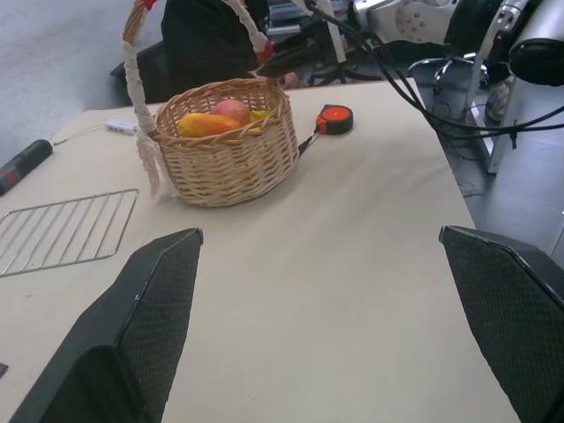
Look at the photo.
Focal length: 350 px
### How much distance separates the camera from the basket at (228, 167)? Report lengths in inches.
About 17.3 inches

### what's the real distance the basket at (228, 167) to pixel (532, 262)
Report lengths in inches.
About 15.5 inches

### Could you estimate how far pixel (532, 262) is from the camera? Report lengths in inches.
About 2.8 inches

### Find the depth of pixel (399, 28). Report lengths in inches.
About 16.0 inches

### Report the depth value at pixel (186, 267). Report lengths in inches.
About 3.5 inches

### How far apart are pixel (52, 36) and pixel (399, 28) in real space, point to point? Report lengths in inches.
About 31.5 inches

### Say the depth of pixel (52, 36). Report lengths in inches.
About 31.6 inches

